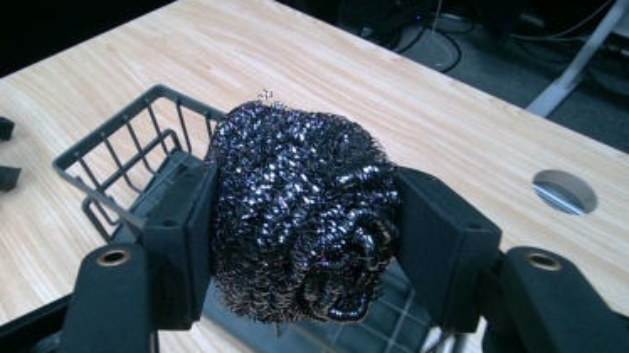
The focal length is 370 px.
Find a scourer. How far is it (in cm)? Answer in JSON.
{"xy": [306, 229], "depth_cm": 8.6}
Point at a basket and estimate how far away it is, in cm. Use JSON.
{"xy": [101, 163], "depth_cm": 35.3}
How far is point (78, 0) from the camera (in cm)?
60.4
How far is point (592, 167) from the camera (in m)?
0.333
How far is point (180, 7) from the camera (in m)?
0.546
